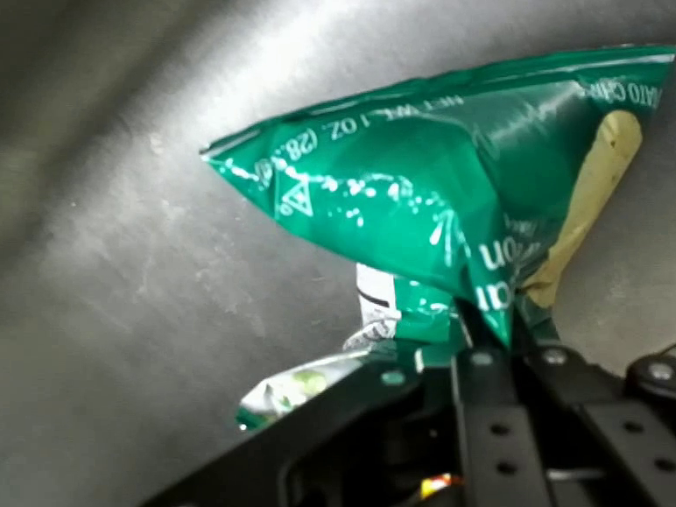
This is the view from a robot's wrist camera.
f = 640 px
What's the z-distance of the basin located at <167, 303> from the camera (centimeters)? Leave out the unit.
25.5
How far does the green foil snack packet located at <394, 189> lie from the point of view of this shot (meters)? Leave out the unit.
0.131
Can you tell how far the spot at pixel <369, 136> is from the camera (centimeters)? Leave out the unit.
13.7
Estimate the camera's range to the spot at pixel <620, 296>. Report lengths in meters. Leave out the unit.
0.223
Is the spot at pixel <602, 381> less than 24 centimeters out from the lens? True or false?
True.
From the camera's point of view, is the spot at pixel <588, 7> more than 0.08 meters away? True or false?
True.
